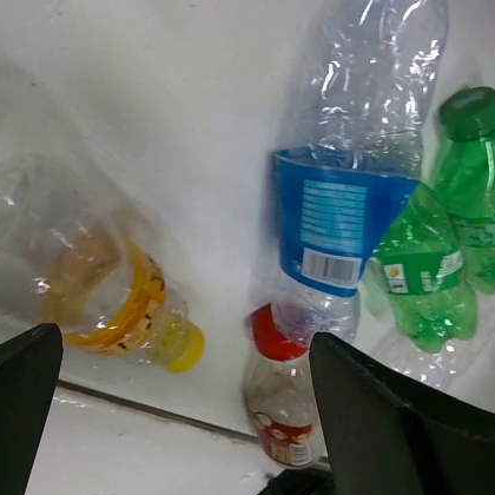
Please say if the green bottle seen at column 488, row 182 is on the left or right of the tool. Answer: From what I can see, right.
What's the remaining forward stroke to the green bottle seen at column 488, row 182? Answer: About 155 millimetres along the axis.
